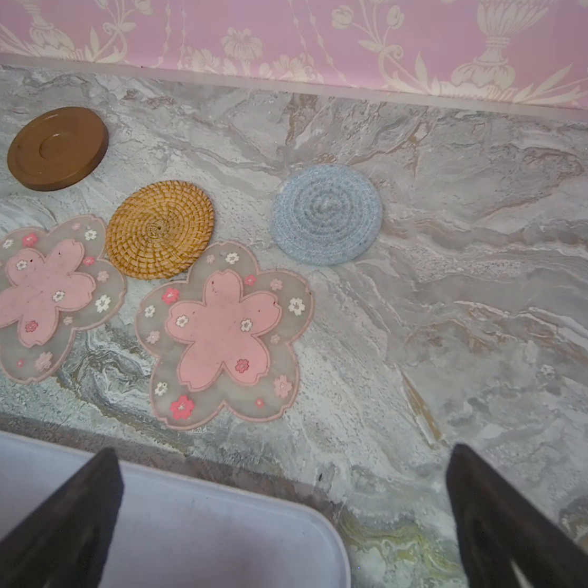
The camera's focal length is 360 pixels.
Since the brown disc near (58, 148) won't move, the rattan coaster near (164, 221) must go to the left in the image to meet it.
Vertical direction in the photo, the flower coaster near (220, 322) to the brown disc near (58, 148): up.
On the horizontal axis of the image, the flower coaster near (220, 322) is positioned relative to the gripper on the left.
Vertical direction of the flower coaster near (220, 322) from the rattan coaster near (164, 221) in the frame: down
